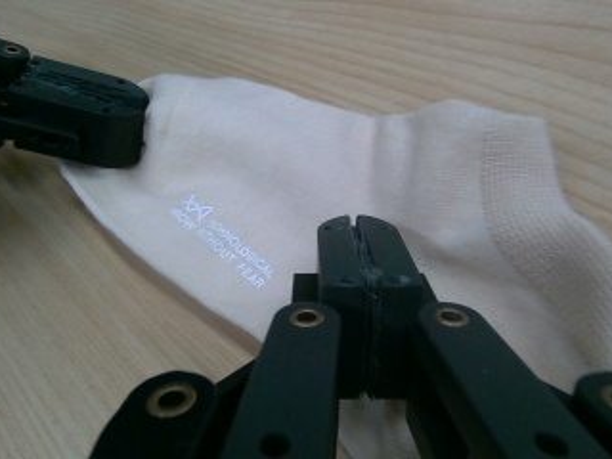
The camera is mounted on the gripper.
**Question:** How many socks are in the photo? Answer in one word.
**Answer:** One

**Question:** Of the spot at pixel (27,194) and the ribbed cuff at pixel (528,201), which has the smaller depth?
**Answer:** ribbed cuff at pixel (528,201)

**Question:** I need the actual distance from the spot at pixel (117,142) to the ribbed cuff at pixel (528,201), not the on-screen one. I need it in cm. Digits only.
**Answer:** 13.1

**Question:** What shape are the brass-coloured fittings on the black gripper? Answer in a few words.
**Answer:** Round, like small rings

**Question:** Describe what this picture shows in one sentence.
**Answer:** A pale cream sock with white printed text lies on a light wood-grain surface, with black robot grippers over it.

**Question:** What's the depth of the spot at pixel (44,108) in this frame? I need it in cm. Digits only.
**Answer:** 13.8

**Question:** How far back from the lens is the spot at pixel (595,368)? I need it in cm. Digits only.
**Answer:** 8.0

